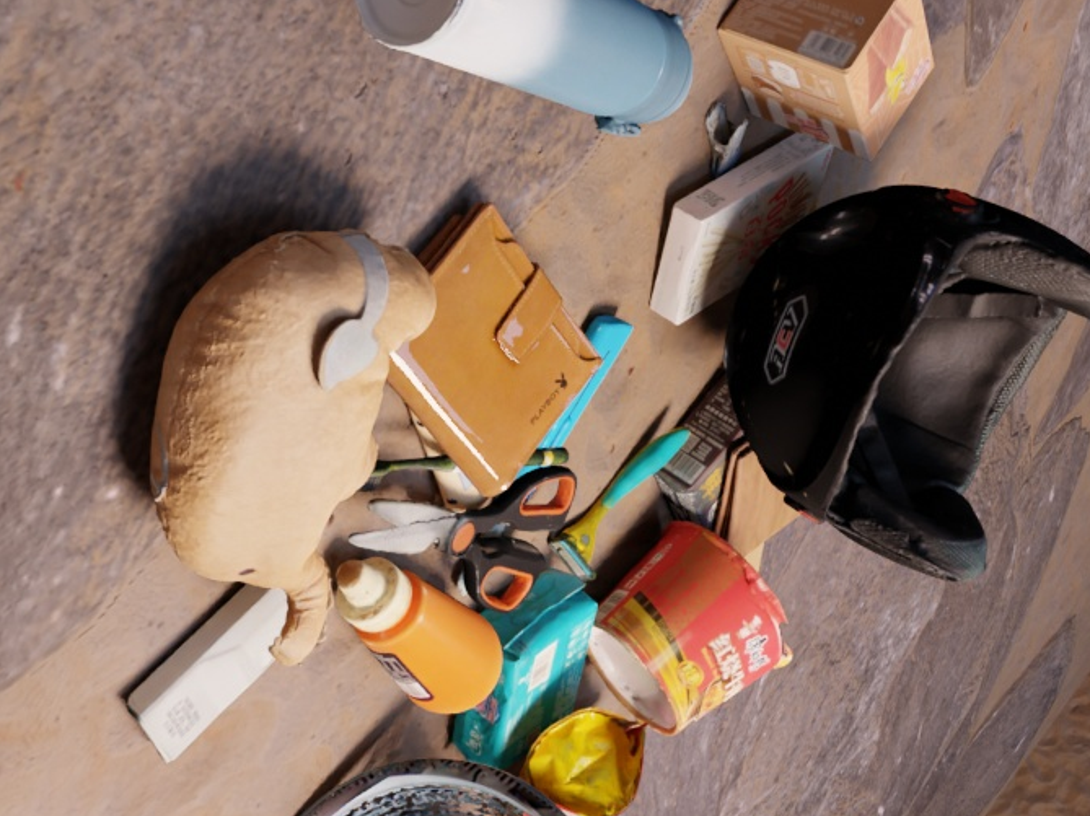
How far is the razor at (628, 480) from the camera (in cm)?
104.8
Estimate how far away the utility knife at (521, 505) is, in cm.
94.3
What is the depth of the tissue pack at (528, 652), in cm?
102.6
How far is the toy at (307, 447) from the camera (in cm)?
69.5
